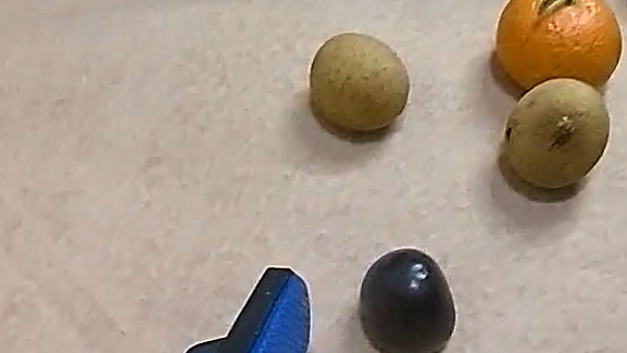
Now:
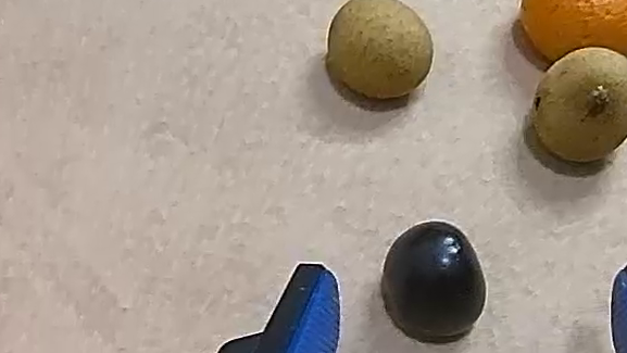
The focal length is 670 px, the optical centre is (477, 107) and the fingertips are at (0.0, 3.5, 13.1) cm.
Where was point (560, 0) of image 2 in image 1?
[530, 33]
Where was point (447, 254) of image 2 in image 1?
[416, 279]
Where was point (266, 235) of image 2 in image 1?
[253, 262]
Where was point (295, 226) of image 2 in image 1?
[279, 254]
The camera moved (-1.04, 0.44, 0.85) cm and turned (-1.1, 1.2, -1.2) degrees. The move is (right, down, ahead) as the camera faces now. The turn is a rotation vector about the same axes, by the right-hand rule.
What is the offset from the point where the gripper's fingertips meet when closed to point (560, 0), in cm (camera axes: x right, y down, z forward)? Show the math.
Match in image 1: (530, 33)
Lens distortion: small
Without the rotation = (530, 33) rotated by (1.1, -1.2, 1.2) degrees = (518, 21)
Shift in x = 518 - 560 = -42 px
Pixels from centre = 518 - 477 = 41 px
Depth = (focal length * move right - pixels from centre * move ahead) / shift = (670 * (-1.04) - 41 * 0.85) / (-42) = (-696.8 - 34.85) / (-42) = -731.65 / (-42) = 17.4 cm
Right of the camera = (x - centre x) * depth / focal length = (560 - 477) * 17.4 / 670 = 2.2 cm
Down from the camera = (y - centre y) * depth / focal length = (0 - 107) * 17.4 / 670 = -2.8 cm
Offset = (right, down, depth) - fingertips = (2.2, -2.8, 17.4) - (0.0, 3.5, 13.1) = (2.2, -6.3, 4.3) cm
Would closing now pinch that exact spot? no
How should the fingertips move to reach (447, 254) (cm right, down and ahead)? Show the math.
Match in image 1: (416, 279)
Lens distortion: small
Without the rotation = (416, 279) rotated by (1.1, -1.2, 1.2) degrees = (399, 264)
Shift in x = 399 - 447 = -48 px
Pixels from centre = 399 - 477 = -78 px
Depth = (focal length * move right - pixels from centre * move ahead) / shift = (670 * (-1.04) - (-78) * 0.85) / (-48) = (-696.8 - (-66.3)) / (-48) = -630.5 / (-48) = 13.1 cm
Right of the camera = (x - centre x) * depth / focal length = (447 - 477) * 13.1 / 670 = -0.6 cm
Down from the camera = (y - centre y) * depth / focal length = (254 - 107) * 13.1 / 670 = 2.9 cm
Offset = (right, down, depth) - fingertips = (-0.6, 2.9, 13.1) - (0.0, 3.5, 13.1) = (-0.6, -0.6, 0.0) cm
Would closing now pinch that exact spot? yes
